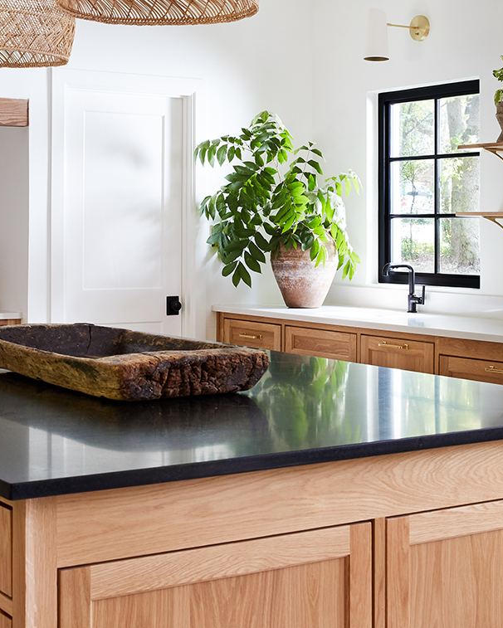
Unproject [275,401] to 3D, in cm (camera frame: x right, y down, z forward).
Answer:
(5, 19, 227)

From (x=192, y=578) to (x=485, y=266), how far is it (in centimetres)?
344

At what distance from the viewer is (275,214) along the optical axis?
5498 mm

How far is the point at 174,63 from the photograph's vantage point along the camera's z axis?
5534 millimetres

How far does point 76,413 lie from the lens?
7.07 ft

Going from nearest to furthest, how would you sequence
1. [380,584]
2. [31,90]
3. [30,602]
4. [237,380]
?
1. [30,602]
2. [380,584]
3. [237,380]
4. [31,90]

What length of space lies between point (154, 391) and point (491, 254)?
3.02 meters

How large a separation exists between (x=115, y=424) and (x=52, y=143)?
3.46 m

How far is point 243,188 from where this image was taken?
5.31 metres

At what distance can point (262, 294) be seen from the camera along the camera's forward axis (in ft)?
19.4

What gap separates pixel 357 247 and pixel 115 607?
422 centimetres

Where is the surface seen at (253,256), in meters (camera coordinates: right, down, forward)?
(0.01, -0.30, 5.43)

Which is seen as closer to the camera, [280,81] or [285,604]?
[285,604]

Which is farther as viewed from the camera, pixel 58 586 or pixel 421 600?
pixel 421 600

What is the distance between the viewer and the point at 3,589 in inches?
65.6

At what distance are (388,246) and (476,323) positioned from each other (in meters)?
1.25

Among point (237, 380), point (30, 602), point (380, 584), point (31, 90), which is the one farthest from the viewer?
point (31, 90)

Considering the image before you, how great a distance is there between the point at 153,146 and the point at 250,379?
3.44 metres

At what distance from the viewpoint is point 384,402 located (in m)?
2.25

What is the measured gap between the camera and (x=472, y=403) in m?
2.24

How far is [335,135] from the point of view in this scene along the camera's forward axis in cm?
585

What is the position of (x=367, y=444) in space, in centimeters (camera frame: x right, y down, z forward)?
(20, 23, 182)

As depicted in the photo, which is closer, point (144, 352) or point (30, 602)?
point (30, 602)
